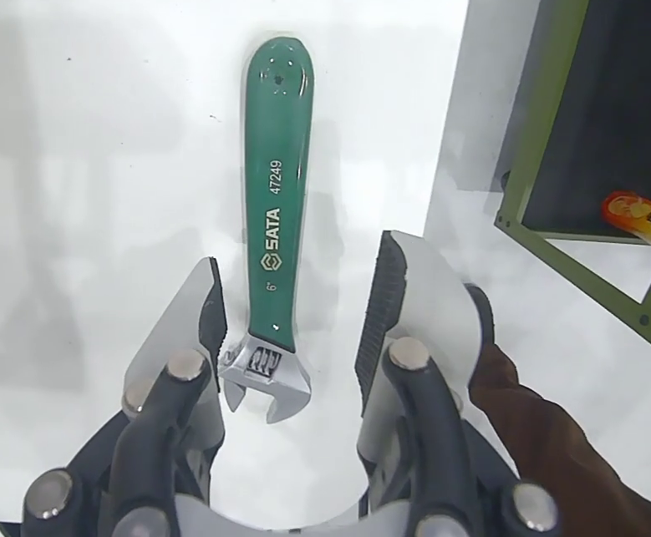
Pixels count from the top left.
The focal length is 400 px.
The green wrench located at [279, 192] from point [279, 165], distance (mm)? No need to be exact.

9

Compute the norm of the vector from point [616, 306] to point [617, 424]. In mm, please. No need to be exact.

981

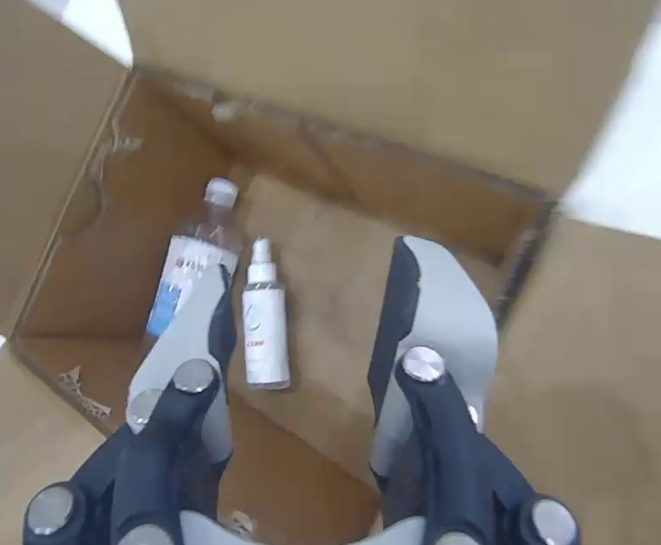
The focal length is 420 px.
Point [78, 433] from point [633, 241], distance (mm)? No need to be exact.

329

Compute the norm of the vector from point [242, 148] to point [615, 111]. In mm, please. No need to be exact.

298

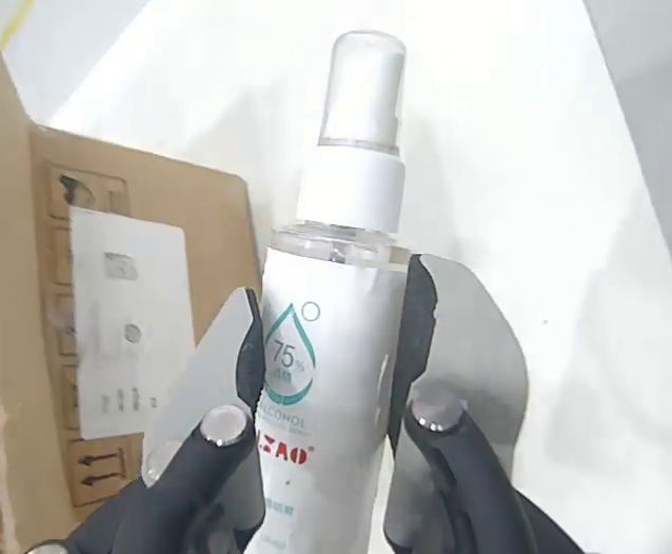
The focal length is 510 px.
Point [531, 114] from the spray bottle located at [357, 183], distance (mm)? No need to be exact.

187

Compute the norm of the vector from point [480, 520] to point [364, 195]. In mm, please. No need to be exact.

69

